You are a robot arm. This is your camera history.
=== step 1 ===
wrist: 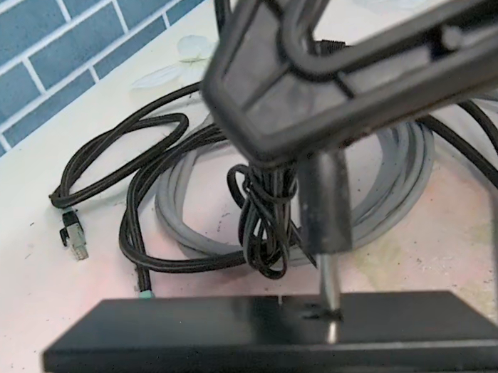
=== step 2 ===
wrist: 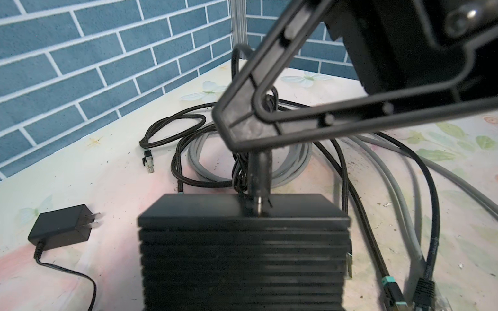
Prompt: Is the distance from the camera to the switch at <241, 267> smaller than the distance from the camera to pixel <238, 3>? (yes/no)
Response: Yes.

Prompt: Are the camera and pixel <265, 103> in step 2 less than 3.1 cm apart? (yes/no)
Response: No.

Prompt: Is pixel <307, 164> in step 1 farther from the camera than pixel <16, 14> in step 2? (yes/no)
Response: No.

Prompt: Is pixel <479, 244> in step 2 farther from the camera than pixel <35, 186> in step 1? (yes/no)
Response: No.

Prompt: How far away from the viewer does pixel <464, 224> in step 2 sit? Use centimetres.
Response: 23.8

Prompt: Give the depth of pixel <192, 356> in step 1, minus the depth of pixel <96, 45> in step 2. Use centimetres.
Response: -34.5

